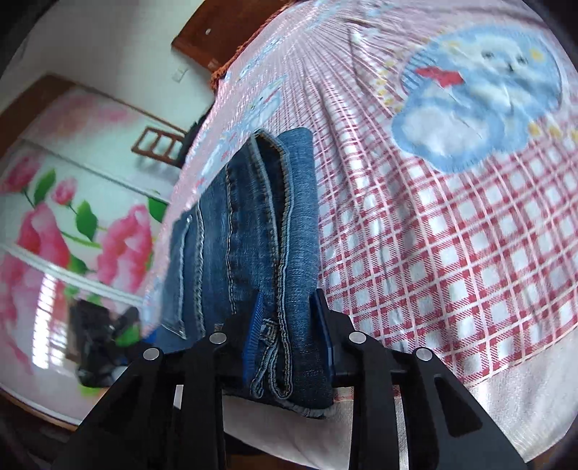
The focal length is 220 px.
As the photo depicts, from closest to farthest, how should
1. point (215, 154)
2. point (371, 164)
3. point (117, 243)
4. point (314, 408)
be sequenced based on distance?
point (314, 408)
point (371, 164)
point (215, 154)
point (117, 243)

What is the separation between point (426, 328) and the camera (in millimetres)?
75

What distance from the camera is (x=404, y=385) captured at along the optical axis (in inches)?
2.41

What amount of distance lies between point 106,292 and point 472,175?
1640 millimetres

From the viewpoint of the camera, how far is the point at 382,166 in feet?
0.378

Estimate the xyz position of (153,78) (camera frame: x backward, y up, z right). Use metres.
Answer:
(-1.361, 1.526, -1.277)

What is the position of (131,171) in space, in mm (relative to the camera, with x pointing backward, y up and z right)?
(-1407, 571, -1286)

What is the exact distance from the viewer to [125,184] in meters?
1.347

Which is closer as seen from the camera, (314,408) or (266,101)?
(314,408)

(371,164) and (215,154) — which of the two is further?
(215,154)

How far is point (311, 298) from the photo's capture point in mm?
108

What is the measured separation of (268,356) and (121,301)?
1516 millimetres

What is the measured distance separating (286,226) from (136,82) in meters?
2.439

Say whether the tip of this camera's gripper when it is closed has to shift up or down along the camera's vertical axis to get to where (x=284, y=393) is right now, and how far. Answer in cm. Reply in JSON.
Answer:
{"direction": "down", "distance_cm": 4.5}

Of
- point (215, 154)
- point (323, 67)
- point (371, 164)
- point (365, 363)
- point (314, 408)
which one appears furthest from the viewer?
point (215, 154)

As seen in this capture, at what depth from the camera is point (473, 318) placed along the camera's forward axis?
0.202 feet

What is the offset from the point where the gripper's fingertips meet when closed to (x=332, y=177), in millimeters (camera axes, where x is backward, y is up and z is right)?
(-12, 79, 27)

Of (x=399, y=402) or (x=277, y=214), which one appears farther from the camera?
(x=277, y=214)

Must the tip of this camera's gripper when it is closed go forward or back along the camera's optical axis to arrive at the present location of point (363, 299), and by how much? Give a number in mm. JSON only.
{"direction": "back", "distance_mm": 28}

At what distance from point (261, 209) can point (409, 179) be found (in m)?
0.089

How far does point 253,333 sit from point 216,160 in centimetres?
34.9

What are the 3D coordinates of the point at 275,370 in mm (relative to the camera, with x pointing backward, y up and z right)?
(-107, -70, -8)

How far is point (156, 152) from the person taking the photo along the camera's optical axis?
1.472 metres

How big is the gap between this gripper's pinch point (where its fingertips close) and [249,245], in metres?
0.043

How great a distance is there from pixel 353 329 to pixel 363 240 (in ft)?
0.157

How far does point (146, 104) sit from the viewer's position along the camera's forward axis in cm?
158.0

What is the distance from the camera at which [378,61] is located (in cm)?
14.8
